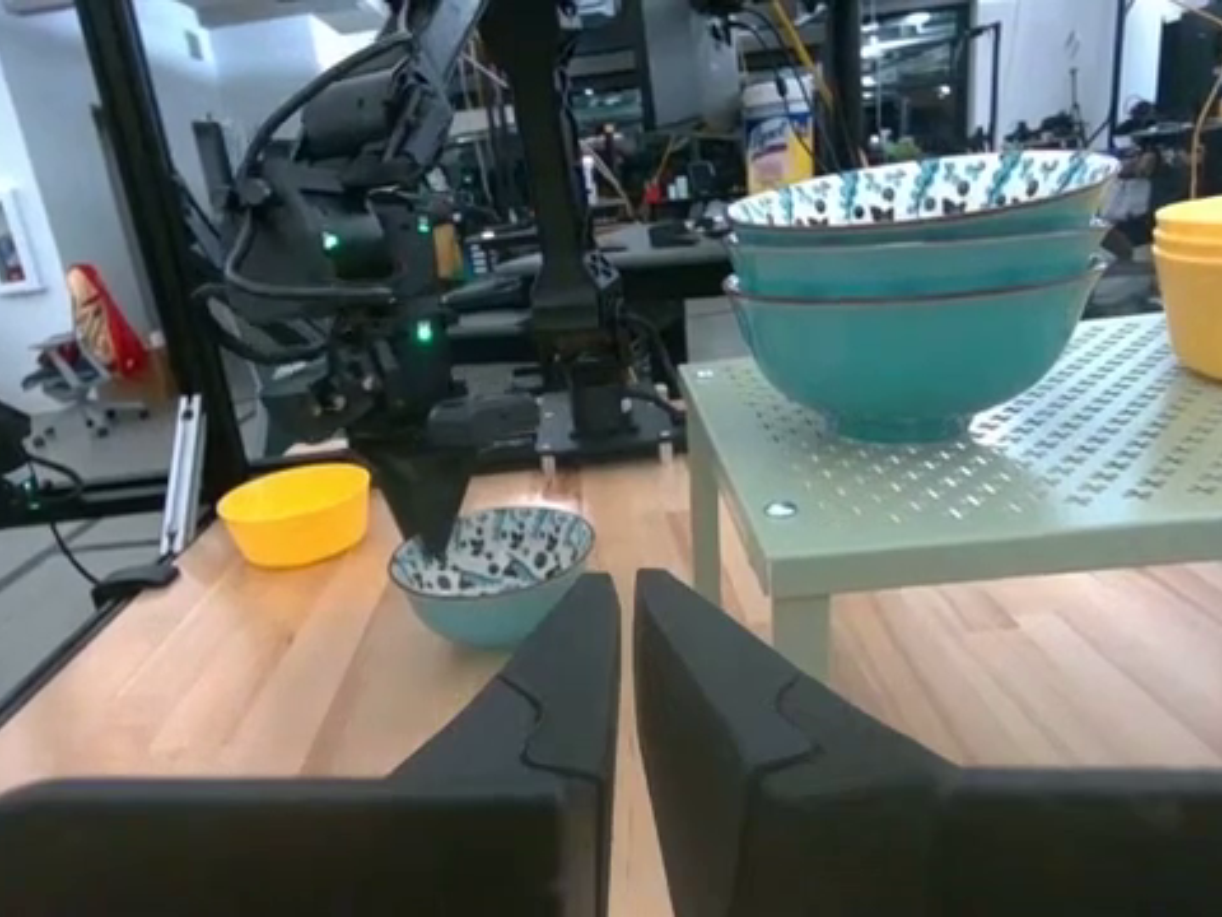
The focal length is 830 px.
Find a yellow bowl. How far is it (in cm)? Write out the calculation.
Position in the image: (281, 520)
Edge pixels: (229, 534), (367, 499)
Size in the image = √((367 - 229)² + (534 - 499)²) = 142 px
True size ≈ 10.5 cm
Depth = focal length × true size / size in the image = 830 × 10.5 / 142 = 61.4 cm
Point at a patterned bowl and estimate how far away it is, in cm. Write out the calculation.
Position in the image: (507, 602)
Edge pixels: (418, 612), (594, 532)
Size in the image = √((594 - 418)² + (612 - 532)²) = 193 px
True size ≈ 10.9 cm
Depth = focal length × true size / size in the image = 830 × 10.9 / 193 = 46.9 cm
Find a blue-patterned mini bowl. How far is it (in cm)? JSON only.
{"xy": [907, 268], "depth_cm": 22.8}
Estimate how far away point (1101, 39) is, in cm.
442.8
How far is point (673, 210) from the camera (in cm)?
146.3
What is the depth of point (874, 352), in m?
0.244
